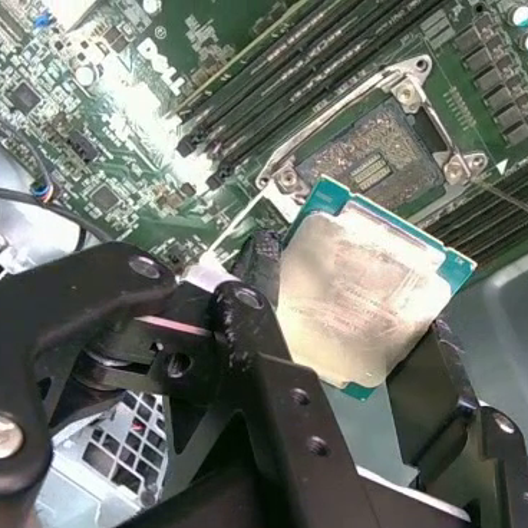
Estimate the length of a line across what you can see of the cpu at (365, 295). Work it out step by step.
Real size ≈ 4.4 cm
Opposite edges: (288, 233), (419, 338)
Apparent size = √((419 − 288)² + (338 − 233)²) = 168 px
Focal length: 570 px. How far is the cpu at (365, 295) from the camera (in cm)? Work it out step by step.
Depth = focal length × real size / apparent size = 570 × 4.4 / 168 = 14.9 cm
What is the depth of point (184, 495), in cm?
7.1
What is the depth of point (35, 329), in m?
0.077
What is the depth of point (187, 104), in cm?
27.0
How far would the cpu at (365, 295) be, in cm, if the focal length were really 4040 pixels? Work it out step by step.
Depth = focal length × real size / apparent size = 4040 × 4.4 / 168 = 105.8 cm
